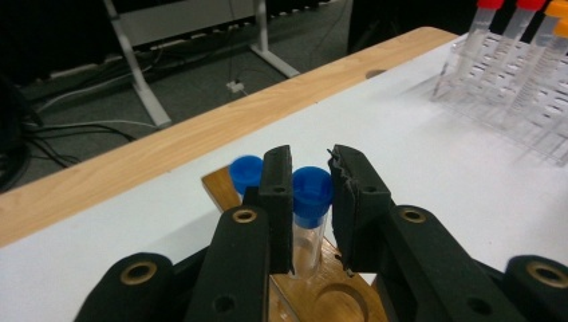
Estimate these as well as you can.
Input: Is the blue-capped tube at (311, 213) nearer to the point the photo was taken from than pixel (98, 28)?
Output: Yes.
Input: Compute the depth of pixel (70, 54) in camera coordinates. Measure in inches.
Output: 65.4 in.
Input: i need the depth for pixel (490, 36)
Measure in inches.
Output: 12.7 in.
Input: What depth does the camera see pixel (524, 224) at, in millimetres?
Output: 248 mm.
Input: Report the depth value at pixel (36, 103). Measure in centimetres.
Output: 148.5 cm.
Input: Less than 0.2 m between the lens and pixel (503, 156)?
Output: No.
